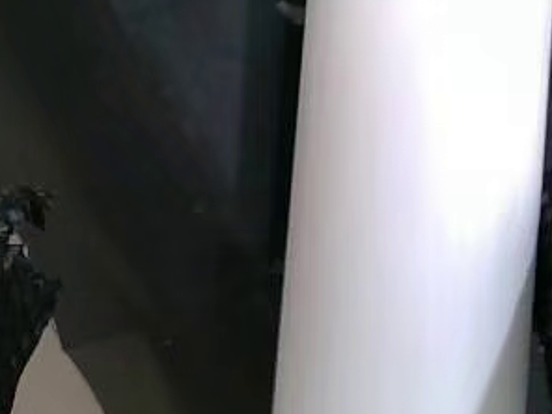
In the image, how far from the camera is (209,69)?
109 mm

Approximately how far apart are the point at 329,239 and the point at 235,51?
3.6cm

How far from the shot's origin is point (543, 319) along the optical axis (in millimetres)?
91

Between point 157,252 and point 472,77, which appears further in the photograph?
point 157,252

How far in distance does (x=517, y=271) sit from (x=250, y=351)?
0.040 metres

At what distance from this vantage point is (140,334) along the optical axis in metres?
0.134

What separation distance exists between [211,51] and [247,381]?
49 mm

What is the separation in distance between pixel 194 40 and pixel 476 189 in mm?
47

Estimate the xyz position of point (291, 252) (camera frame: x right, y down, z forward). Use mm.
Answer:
(2, 6, 98)

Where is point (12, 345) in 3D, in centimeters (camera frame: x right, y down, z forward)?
(-3.0, 1.6, 8.4)

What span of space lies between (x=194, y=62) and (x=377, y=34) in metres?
0.030

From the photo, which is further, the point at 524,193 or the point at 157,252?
the point at 157,252

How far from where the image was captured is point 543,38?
9.4 centimetres

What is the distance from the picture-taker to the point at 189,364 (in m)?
0.125

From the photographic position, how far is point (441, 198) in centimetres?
8.6

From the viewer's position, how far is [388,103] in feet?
0.290

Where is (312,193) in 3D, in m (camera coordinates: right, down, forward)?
(0.004, -0.002, 0.094)

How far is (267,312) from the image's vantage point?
0.102m

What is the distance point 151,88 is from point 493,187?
1.94 inches

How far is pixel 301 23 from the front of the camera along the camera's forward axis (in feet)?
0.370
